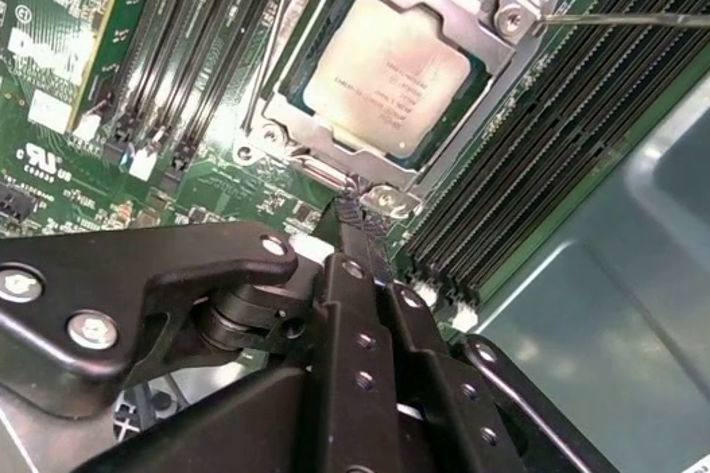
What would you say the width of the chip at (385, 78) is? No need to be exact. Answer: 4cm
